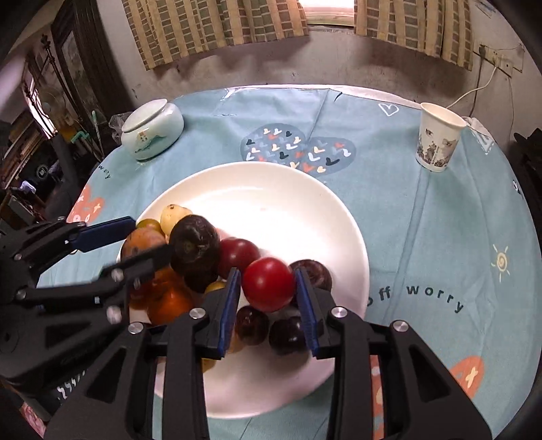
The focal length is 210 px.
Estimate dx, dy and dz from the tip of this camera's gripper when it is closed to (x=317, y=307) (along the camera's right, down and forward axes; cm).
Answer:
(2.0, 0.0, -4.7)

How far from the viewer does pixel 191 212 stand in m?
0.21

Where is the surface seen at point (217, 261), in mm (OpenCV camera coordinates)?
(-40, 31, 159)

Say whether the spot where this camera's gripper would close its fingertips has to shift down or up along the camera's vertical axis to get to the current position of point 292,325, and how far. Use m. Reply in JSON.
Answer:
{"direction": "down", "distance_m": 0.035}

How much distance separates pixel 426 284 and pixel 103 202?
0.50 m

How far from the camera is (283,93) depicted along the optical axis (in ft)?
1.25

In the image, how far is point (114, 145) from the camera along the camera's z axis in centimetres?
114.8

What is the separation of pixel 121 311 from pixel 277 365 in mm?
121

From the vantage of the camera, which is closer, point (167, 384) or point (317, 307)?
point (167, 384)

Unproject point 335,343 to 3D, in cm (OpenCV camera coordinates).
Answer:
(2.5, 4.5, 6.5)

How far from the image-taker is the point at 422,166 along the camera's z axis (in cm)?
22.2

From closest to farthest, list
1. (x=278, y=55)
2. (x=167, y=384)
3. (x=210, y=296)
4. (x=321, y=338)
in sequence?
1. (x=167, y=384)
2. (x=321, y=338)
3. (x=210, y=296)
4. (x=278, y=55)

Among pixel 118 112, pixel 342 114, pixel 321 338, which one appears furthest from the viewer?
pixel 118 112

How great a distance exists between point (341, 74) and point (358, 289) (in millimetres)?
897

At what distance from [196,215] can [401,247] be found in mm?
193

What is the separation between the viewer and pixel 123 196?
299 mm

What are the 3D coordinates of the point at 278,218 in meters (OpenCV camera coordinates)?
(0.010, -0.003, 0.213)

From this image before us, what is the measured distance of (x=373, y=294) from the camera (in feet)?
0.52

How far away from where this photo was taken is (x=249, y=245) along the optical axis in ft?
0.54

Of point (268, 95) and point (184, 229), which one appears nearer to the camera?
point (184, 229)

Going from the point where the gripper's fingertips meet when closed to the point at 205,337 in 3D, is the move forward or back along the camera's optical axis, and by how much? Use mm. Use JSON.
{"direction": "back", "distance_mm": 62}

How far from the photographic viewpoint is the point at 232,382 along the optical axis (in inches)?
5.08

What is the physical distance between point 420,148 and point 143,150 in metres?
0.45

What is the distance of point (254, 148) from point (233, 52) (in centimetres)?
81.7

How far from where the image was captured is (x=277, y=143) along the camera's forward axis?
0.963 feet

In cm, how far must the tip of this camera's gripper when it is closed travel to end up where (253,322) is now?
3.7

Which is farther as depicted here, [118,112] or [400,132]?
[118,112]
